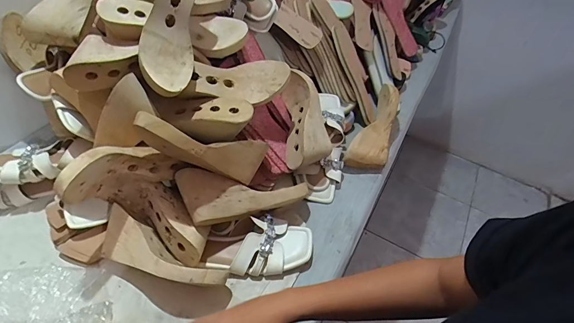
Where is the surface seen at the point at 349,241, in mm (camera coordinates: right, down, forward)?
(112, 145, 607)

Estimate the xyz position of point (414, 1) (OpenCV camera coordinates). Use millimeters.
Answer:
(401, -504, 1065)

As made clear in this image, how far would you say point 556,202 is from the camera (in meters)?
1.640

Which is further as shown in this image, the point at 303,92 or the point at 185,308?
the point at 303,92

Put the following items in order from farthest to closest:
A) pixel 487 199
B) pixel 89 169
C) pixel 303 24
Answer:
pixel 487 199
pixel 303 24
pixel 89 169

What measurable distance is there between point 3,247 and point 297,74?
58.8cm

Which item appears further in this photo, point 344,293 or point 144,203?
point 144,203

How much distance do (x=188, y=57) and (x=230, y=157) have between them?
6.76 inches

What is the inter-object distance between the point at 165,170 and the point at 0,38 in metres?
0.359

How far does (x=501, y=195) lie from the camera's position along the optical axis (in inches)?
64.57

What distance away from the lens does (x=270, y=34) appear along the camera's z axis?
71.5 cm

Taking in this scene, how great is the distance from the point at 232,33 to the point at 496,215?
1603 mm

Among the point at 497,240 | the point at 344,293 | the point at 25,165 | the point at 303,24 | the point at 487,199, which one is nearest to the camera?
the point at 497,240

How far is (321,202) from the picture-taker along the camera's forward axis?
0.659 m

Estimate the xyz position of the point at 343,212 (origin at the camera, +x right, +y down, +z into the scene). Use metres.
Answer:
(0.108, 0.098, 0.649)

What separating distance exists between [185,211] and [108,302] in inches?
6.58

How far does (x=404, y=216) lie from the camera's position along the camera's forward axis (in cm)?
156.5

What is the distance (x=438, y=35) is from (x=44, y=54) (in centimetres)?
103.4

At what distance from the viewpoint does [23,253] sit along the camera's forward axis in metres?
0.547

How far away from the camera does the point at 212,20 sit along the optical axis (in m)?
0.599

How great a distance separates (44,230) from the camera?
569 millimetres

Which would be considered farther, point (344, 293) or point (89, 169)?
point (89, 169)

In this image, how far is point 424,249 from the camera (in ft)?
4.790
